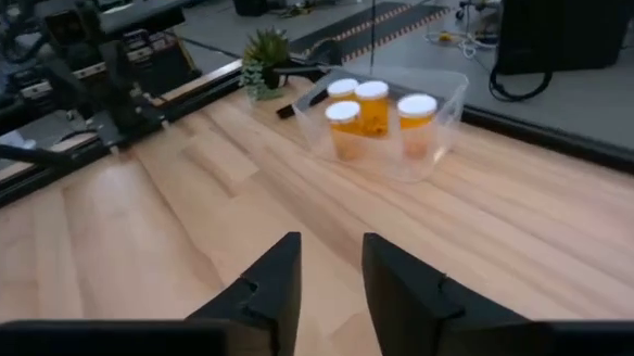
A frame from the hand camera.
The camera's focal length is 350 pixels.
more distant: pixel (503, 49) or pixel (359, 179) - Pixel (503, 49)
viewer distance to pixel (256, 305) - 0.061 meters
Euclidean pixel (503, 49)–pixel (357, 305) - 2.548 meters
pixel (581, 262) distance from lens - 0.320 meters
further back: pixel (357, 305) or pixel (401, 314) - Pixel (357, 305)
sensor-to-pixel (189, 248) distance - 0.429 meters
